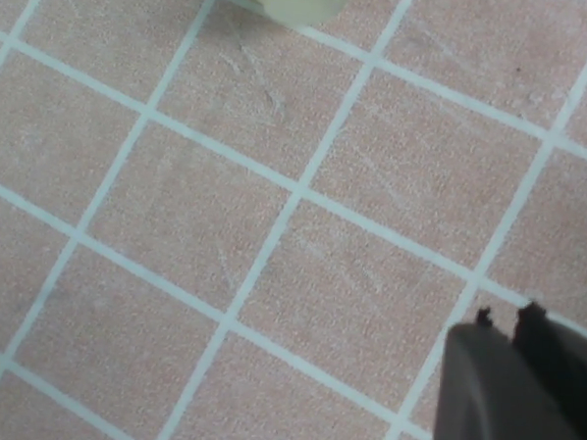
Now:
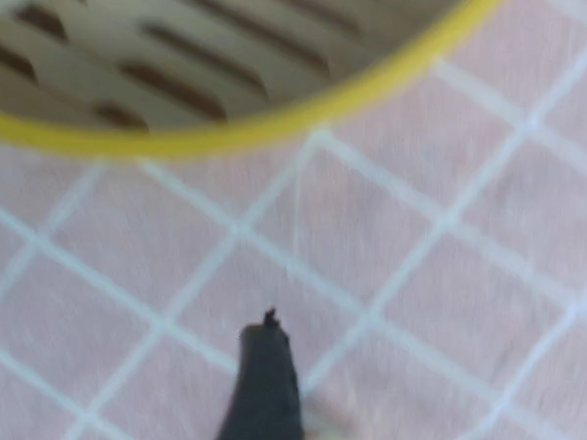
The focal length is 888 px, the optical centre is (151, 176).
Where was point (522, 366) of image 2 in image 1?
out of view
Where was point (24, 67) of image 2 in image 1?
out of view
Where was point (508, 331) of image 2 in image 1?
out of view
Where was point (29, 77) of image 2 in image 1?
out of view
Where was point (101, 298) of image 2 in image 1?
out of view
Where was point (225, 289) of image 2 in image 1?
out of view
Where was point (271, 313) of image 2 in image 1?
out of view
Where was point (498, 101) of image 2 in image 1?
out of view
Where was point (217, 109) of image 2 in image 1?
out of view
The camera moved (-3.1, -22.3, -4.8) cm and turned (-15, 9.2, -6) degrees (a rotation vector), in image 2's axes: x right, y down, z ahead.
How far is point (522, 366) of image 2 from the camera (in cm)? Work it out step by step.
Same point in image 1: out of view, so can't triangulate
Depth by eye ≈ 27.4 cm
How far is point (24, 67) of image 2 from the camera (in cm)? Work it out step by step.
Same point in image 1: out of view, so can't triangulate
Depth by eye ≈ 25.8 cm
